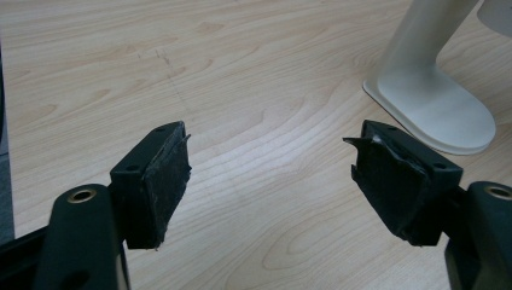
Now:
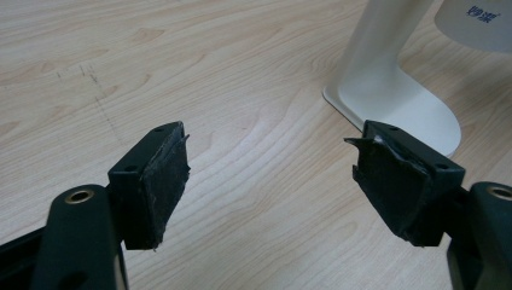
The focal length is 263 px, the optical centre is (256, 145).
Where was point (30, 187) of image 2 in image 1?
[119, 139]
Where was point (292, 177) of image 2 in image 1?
[332, 152]
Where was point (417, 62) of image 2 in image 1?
[456, 64]
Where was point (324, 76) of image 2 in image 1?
[364, 71]
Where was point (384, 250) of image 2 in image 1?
hidden
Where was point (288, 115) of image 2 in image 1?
[330, 101]
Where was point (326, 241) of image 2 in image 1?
[361, 206]
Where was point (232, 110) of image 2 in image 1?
[281, 94]
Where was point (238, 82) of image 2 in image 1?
[287, 71]
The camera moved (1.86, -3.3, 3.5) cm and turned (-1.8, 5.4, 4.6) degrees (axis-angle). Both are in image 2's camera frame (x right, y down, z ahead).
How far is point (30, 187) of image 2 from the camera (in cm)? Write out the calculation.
Match in image 1: (119, 139)
Lens distortion: small
Without the rotation = (119, 139) rotated by (1.8, -5.4, -4.6) degrees = (85, 143)
Disparity in x = 85 - 30 = 55 px
Pixels from centre = 85 - 256 = -171 px
Depth = (focal length * move right - pixels from centre * move ahead) / disparity = (263 * 1.86 - (-171) * 3.5) / 55 = (489.18 - (-598.5)) / 55 = 1087.68 / 55 = 19.8 cm
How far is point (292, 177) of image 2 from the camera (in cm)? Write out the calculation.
Match in image 1: (332, 152)
Lens distortion: small
Without the rotation = (332, 152) rotated by (1.8, -5.4, -4.6) degrees = (306, 139)
Disparity in y = 139 - 177 = -38 px
Pixels from centre = 139 - 145 = -6 px
Depth = (focal length * move down - pixels from centre * move ahead) / disparity = (263 * (-3.3) - (-6) * 3.5) / (-38) = (-867.9 - (-21)) / (-38) = -846.9 / (-38) = 22.3 cm
